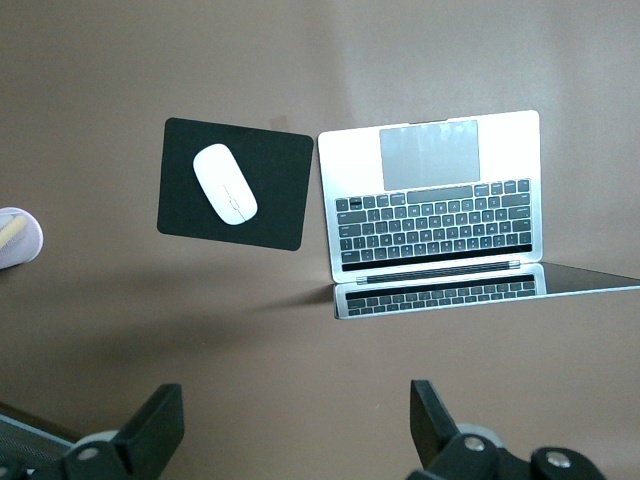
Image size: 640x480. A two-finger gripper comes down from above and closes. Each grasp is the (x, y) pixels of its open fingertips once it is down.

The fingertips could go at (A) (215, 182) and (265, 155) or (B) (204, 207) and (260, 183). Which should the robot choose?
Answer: B

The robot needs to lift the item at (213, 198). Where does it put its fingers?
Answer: [[203, 196], [251, 172]]

